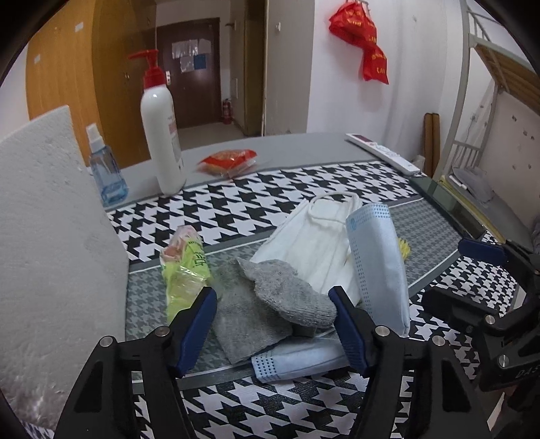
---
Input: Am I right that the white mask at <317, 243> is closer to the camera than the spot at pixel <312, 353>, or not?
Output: Nope.
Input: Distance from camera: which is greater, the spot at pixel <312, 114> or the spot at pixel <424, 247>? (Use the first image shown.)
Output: The spot at pixel <312, 114> is more distant.
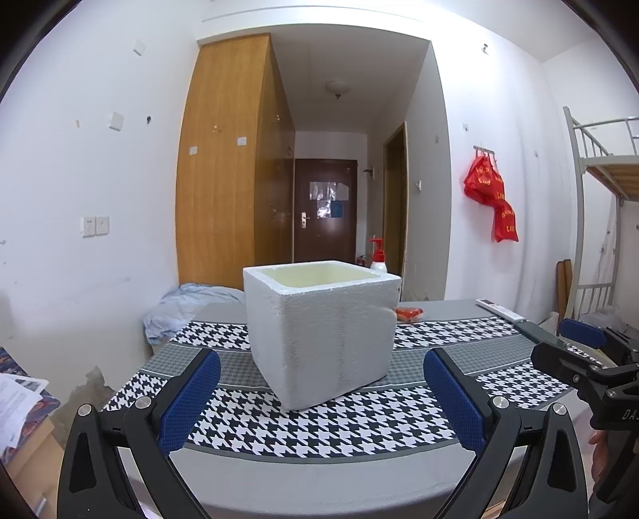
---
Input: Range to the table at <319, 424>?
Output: Its depth is about 10.4 inches.
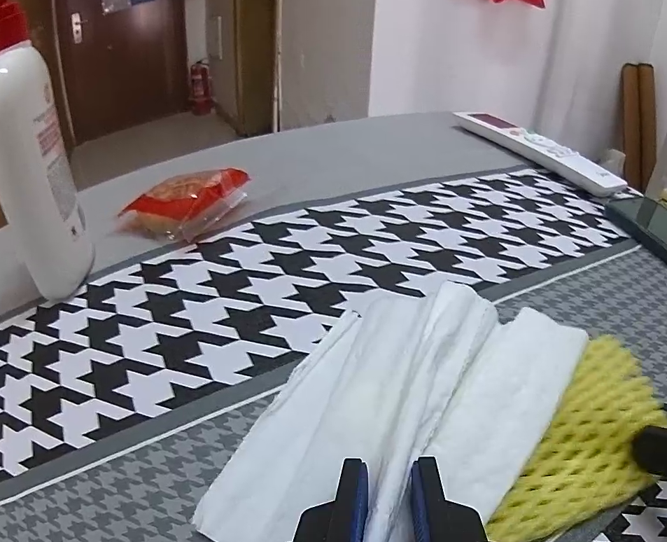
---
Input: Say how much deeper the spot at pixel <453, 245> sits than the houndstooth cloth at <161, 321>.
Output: 1.8 inches farther.
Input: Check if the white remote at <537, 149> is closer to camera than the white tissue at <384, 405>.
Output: Nope.
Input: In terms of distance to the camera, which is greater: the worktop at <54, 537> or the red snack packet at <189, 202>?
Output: The red snack packet is farther.
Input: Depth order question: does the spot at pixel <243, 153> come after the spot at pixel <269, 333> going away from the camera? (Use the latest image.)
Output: Yep.
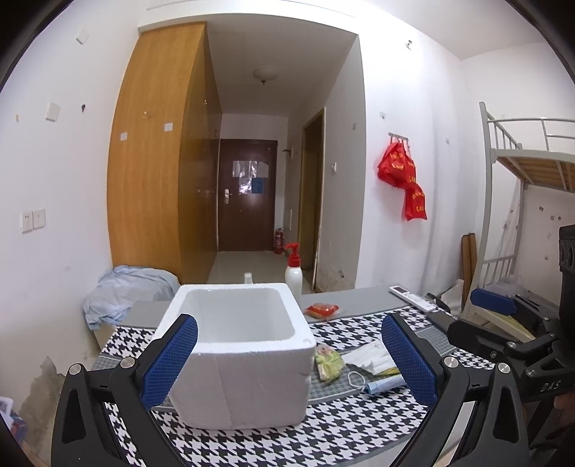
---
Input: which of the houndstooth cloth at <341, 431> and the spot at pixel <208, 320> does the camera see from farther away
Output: Farther: the spot at pixel <208, 320>
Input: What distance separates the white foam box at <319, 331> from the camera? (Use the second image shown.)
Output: About 10.7 inches.
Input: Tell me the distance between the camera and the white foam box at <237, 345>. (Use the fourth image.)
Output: The depth is 8.1 inches.
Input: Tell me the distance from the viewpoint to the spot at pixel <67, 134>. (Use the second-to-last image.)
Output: About 111.8 inches.
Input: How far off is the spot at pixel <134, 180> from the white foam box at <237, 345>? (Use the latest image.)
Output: The distance is about 59.7 inches.
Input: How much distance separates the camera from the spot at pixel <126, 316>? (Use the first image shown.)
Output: Maybe 5.3 inches.
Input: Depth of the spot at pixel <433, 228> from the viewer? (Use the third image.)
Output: The camera is 10.4 inches from the spot at pixel <433, 228>.
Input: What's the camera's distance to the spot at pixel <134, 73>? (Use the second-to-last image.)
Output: Looks like 119.1 inches.
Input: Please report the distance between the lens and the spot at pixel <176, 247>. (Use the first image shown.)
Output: Looks like 5.8 inches.
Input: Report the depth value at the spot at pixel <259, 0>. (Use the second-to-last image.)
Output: The depth is 84.7 inches.
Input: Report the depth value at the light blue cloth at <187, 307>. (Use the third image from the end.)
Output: Its depth is about 50.2 inches.
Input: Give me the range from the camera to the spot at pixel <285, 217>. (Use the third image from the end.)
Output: Estimated at 124.8 inches.
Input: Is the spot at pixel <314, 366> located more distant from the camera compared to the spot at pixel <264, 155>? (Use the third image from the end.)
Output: Nope.
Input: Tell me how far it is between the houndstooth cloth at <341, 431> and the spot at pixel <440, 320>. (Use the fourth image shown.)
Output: ~17.1 inches
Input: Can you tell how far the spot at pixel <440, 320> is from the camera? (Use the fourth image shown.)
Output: Estimated at 19.3 inches.
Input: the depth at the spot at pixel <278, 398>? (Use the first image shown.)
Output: 4.0 inches, roughly.
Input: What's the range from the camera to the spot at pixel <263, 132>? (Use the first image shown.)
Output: I'd estimate 77.7 inches.
